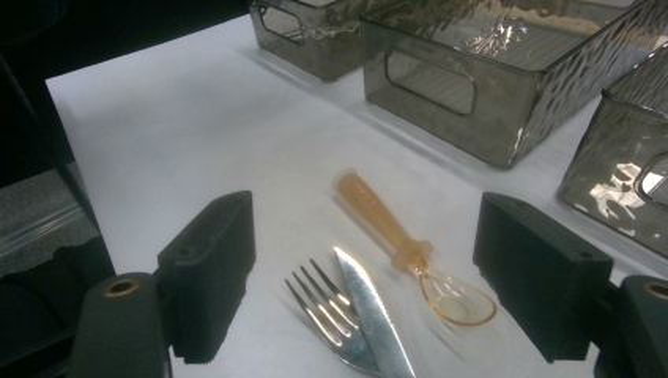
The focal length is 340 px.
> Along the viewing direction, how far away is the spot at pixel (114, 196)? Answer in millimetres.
About 270 millimetres.
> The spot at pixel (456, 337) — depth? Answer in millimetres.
About 169 millimetres.
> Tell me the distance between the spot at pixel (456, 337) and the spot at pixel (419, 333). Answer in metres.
About 0.017 metres.
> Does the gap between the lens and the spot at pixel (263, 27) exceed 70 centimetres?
No.
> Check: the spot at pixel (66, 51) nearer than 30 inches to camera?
No.
